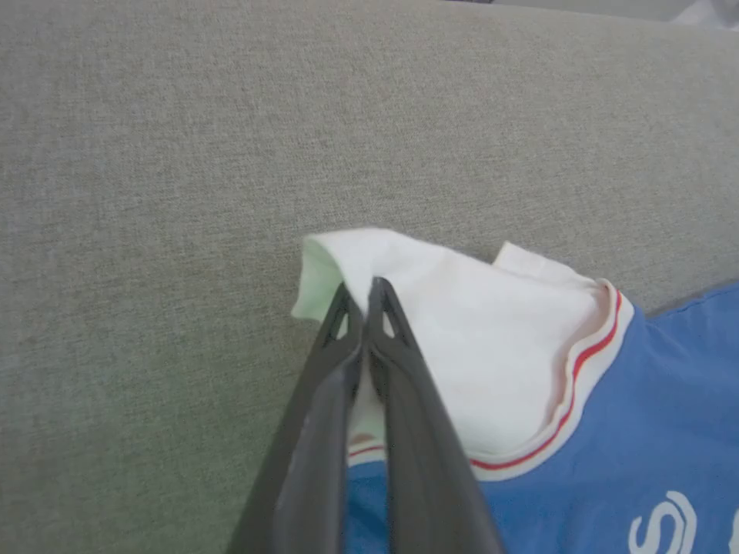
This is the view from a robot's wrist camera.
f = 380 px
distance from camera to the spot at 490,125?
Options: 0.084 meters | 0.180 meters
0.180 meters
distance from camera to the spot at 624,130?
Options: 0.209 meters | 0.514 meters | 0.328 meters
0.209 meters
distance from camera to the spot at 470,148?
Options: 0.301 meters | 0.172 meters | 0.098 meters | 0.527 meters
0.172 meters
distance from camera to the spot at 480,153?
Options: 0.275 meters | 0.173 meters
0.173 meters
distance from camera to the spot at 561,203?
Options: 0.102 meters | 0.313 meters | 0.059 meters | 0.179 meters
0.179 meters
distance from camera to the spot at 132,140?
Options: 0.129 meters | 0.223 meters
0.129 meters
